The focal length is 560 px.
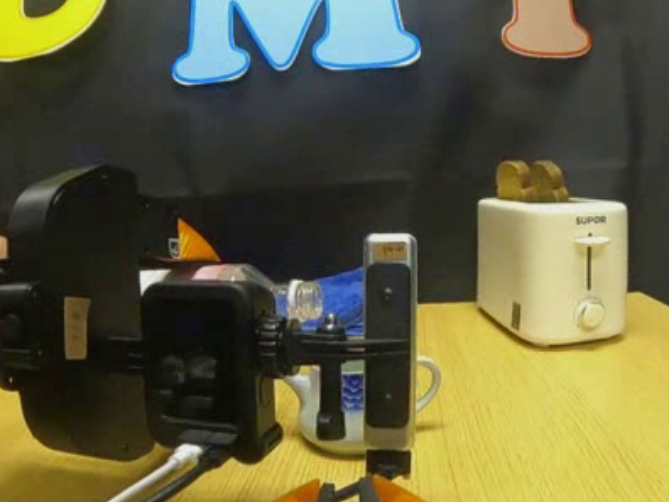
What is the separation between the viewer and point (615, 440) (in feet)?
1.056

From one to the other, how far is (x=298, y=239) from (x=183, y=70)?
0.324 m

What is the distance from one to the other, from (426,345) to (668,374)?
26.2 centimetres

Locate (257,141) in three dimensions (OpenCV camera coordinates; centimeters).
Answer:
(-10.7, -17.3, 73.3)

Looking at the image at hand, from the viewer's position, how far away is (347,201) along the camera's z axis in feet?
2.445

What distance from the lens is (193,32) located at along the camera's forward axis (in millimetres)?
709

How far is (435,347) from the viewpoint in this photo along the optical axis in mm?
572

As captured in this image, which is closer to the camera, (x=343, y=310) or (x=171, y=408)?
(x=171, y=408)

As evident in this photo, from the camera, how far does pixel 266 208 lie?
29.50 inches

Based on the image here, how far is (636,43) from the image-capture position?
2.313 feet

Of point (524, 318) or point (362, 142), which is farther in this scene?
point (362, 142)

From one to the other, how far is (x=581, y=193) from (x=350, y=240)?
0.354 meters

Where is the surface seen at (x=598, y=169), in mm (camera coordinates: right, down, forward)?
(396, -138, 734)

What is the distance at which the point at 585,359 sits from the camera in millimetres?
489

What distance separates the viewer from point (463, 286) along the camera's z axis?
76.0 centimetres

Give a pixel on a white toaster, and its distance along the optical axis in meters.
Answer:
(553,271), 0.511 meters

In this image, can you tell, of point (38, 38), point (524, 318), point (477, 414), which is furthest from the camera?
point (38, 38)

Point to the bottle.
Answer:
(306, 303)

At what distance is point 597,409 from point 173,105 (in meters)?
0.678
